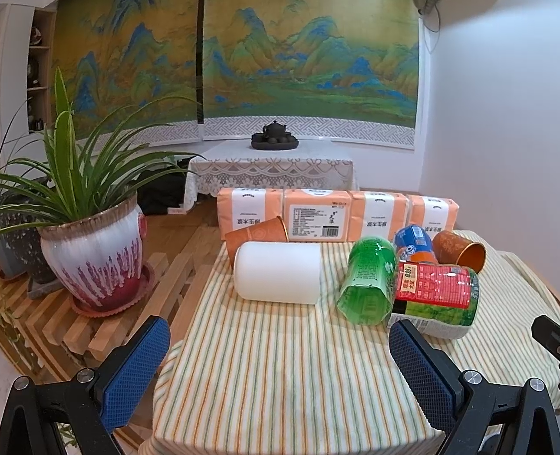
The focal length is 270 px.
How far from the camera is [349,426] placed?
17.5 centimetres

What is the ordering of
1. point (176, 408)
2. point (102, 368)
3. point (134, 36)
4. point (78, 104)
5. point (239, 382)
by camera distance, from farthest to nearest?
point (78, 104) → point (134, 36) → point (239, 382) → point (176, 408) → point (102, 368)

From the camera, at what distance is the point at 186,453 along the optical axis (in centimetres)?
15.9

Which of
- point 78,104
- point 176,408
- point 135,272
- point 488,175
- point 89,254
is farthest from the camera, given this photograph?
point 78,104

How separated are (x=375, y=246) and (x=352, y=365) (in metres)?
0.157

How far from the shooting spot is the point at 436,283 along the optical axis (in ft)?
0.778

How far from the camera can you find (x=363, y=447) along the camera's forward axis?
155mm

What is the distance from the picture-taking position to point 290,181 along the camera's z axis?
1125 mm

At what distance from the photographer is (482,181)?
3.531 ft

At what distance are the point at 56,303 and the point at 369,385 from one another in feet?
1.536

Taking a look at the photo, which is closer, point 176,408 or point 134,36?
point 176,408

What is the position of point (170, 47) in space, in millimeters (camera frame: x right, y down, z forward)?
(-754, -1257, 1430)

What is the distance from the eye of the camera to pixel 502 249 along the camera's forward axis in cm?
92.2

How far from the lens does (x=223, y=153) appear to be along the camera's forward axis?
4.083 ft

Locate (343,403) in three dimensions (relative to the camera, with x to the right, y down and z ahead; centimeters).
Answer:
(5.8, 15.7, 19.8)

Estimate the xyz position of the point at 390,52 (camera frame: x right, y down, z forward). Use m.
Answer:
(0.750, -1.203, 1.420)

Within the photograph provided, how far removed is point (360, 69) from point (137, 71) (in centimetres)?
155.7

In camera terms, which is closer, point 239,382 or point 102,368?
point 102,368

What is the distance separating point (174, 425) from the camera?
0.169 metres

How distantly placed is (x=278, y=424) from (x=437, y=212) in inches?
17.29

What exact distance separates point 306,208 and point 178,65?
1.683 m

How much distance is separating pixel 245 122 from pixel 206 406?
5.720 feet

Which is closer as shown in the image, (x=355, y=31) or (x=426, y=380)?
(x=426, y=380)
